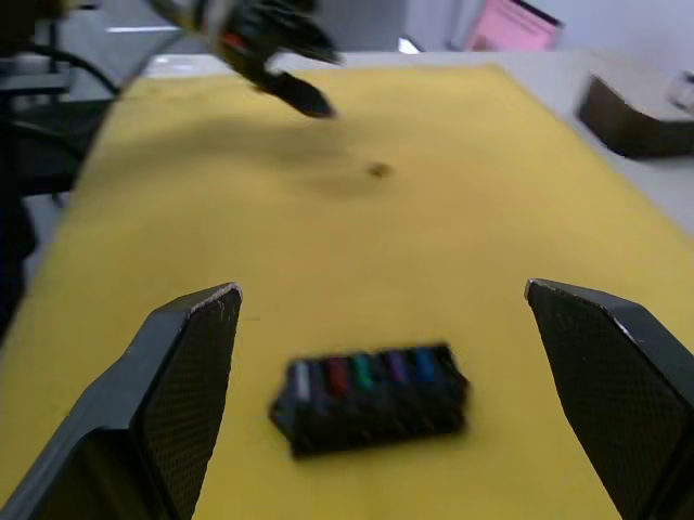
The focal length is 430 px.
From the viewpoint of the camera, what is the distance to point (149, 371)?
0.202 ft

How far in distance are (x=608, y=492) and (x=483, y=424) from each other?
0.157 metres

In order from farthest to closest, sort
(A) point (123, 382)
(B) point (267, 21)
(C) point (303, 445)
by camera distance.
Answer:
(B) point (267, 21) > (C) point (303, 445) > (A) point (123, 382)

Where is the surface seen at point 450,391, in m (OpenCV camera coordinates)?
(0.052, 0.066, 0.215)

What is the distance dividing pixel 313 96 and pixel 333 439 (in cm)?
33.2

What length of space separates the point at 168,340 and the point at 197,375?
0.010m

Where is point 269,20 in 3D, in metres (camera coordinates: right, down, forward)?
(-0.065, -0.201, 0.353)

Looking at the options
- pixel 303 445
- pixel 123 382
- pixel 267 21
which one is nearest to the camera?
pixel 123 382

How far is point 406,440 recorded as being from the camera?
0.214 m

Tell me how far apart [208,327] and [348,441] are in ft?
0.504

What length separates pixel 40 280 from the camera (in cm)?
28.5

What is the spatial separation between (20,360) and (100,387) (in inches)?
9.39

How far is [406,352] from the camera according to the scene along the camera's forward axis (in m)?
0.223

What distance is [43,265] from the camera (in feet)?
0.966

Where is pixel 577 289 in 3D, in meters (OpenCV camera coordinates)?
(0.047, 0.006, 0.087)

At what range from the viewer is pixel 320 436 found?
0.206m

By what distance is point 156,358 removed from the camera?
0.063 metres

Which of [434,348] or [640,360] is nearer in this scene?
[640,360]

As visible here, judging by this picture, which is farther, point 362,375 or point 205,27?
point 205,27

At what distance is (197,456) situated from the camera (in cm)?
7.4

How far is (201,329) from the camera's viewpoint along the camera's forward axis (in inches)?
2.97

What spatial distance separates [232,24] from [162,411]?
14.76 inches

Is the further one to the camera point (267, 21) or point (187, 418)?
point (267, 21)
